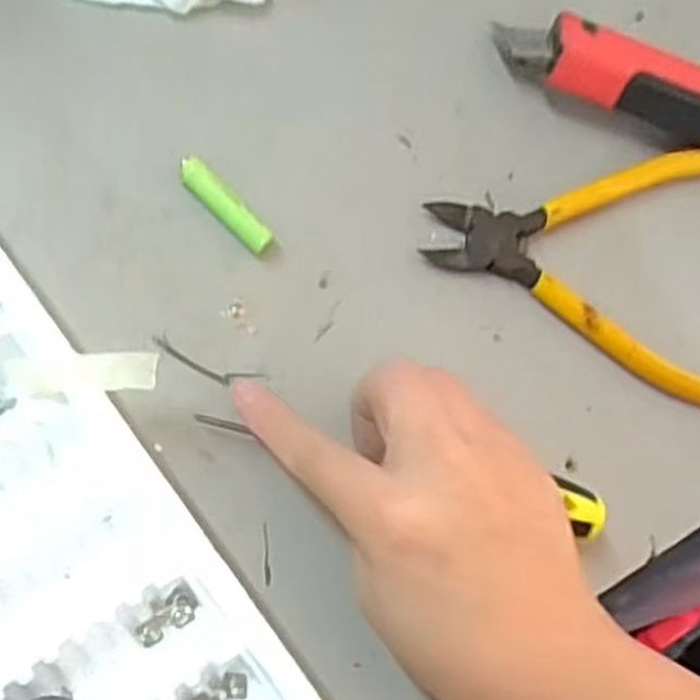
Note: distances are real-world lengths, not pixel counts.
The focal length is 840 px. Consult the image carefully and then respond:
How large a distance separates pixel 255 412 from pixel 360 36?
6.44 inches

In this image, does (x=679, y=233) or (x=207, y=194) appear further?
(x=679, y=233)

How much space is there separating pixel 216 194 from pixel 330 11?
0.313ft

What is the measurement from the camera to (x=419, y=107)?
36.8cm

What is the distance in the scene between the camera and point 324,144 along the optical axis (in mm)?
355

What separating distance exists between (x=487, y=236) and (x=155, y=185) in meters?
0.131

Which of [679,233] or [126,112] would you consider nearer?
[126,112]

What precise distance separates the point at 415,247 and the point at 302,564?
5.23 inches

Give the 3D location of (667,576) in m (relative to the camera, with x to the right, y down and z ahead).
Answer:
(0.173, 0.126, 0.462)

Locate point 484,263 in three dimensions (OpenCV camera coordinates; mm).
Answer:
(52, -31, 353)

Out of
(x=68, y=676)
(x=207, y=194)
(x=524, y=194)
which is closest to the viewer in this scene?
(x=68, y=676)

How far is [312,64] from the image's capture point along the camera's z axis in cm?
36.2

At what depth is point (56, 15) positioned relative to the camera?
1.114 ft

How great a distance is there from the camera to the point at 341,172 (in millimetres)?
354

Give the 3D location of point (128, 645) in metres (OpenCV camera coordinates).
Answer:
(-0.078, 0.104, 0.278)

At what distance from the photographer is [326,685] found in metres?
0.301

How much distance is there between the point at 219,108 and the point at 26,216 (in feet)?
0.282

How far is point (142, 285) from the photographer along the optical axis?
12.73 inches

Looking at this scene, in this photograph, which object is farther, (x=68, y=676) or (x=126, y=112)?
(x=126, y=112)

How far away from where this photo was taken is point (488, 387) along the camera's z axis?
1.132 feet

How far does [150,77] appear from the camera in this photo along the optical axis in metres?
0.344

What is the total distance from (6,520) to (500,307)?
0.206 m

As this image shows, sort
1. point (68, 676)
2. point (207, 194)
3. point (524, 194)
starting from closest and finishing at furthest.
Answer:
point (68, 676) → point (207, 194) → point (524, 194)
